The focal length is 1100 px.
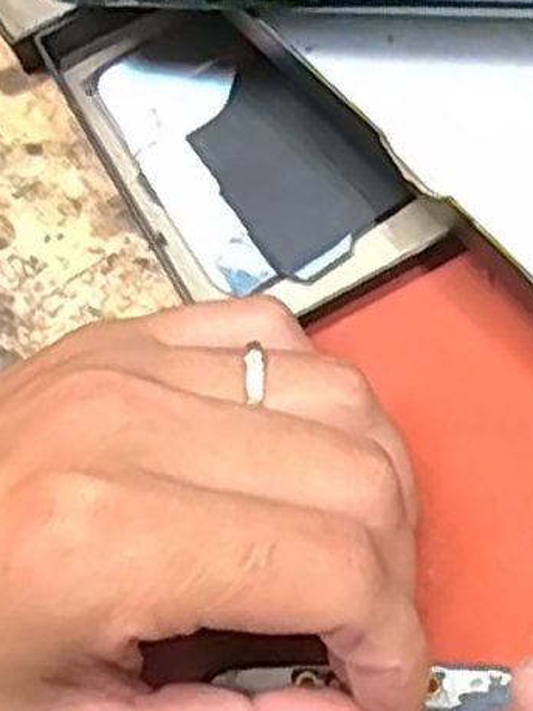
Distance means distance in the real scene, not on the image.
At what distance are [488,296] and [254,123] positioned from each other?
73 millimetres

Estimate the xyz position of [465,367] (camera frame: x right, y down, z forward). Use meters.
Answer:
(0.047, 0.003, 0.258)

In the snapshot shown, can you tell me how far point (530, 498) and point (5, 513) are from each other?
4.84 inches

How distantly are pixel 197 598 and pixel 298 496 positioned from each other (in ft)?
0.09

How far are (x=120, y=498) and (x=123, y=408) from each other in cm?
2.2

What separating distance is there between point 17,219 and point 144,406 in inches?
4.06

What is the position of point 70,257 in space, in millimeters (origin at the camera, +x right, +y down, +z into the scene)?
(-49, -25, 280)

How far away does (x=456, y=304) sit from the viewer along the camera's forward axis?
0.26m

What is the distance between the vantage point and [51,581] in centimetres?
17.7

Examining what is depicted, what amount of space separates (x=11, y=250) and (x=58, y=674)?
0.409 feet

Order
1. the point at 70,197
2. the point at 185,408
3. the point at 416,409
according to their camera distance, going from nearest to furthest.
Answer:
the point at 185,408 → the point at 416,409 → the point at 70,197

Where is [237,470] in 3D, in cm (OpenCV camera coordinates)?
(-0.5, 2.1, 19.7)

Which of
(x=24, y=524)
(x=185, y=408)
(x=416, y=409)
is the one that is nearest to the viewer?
(x=24, y=524)

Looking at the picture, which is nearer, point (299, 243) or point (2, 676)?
point (2, 676)

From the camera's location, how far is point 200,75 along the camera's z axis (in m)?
0.28

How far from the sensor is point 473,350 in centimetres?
25.9

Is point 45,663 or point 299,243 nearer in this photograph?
point 45,663

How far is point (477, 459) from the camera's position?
0.829 ft

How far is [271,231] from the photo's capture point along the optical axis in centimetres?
27.0

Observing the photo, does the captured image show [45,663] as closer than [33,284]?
Yes

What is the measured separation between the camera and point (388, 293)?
26.1cm

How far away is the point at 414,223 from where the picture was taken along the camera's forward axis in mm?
273

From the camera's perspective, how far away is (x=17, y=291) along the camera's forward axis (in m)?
0.28
